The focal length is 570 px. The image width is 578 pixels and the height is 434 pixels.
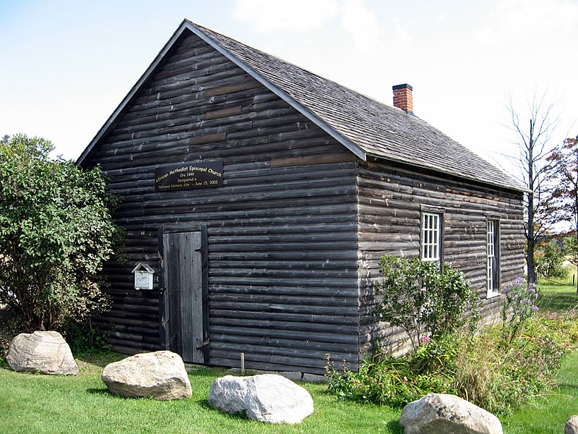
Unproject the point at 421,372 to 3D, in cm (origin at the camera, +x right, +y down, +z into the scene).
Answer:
(211, 247, 900)

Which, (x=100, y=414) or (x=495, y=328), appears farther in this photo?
(x=495, y=328)

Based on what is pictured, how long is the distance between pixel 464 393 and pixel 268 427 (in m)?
3.03

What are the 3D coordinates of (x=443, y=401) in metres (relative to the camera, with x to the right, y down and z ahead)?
(1.88, 2.25, 6.88)

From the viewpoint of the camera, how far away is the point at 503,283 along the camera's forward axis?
52.9 ft

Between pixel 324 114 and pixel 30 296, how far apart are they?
6.64m

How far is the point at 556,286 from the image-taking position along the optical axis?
96.9ft

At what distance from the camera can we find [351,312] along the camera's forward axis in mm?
9398

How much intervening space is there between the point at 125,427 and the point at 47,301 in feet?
16.3

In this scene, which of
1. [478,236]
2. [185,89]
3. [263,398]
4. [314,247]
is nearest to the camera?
[263,398]

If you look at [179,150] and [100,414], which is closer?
[100,414]

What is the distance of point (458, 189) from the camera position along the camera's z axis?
13406 millimetres

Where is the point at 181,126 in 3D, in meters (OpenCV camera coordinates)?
(-2.19, -1.85, 11.55)

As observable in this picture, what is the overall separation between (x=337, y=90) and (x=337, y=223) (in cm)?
595

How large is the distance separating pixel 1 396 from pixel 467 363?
6751 millimetres

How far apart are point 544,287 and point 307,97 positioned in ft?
74.9

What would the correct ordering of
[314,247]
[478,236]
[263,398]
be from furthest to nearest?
[478,236] > [314,247] > [263,398]

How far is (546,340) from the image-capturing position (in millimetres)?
10000

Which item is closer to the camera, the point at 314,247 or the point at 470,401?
the point at 470,401

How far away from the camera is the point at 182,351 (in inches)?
443

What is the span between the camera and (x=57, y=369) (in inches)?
387

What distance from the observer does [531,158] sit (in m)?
23.5

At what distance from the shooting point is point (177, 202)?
37.6 feet
